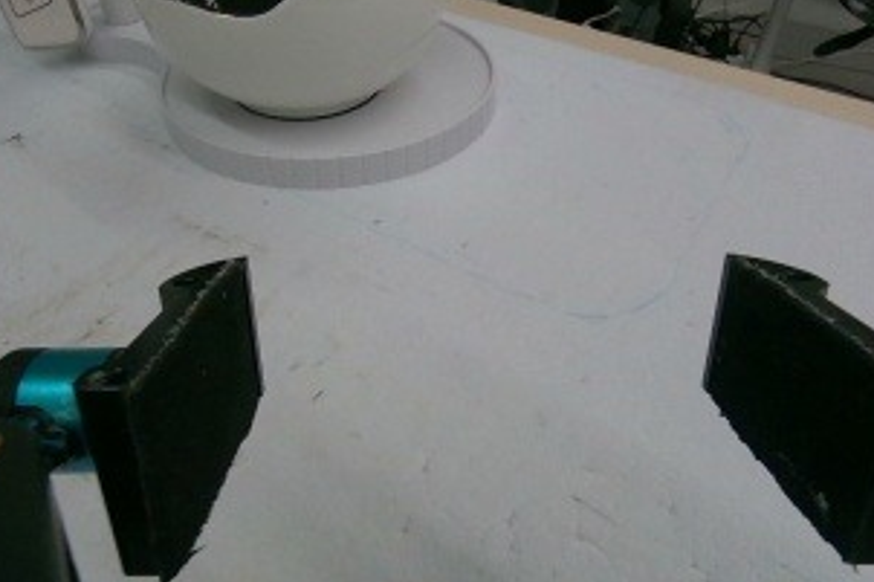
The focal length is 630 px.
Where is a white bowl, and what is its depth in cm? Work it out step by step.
Location: (299, 62)
Opposite edges: (163, 50), (423, 50)
Span in pixels = 423 − 163 = 260 px
Real span ≈ 10.7 cm
Depth = focal length × real span / span in pixels = 630 × 10.7 / 260 = 25.9 cm
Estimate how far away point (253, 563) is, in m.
0.162
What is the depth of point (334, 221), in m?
0.256
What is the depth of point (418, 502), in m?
0.174
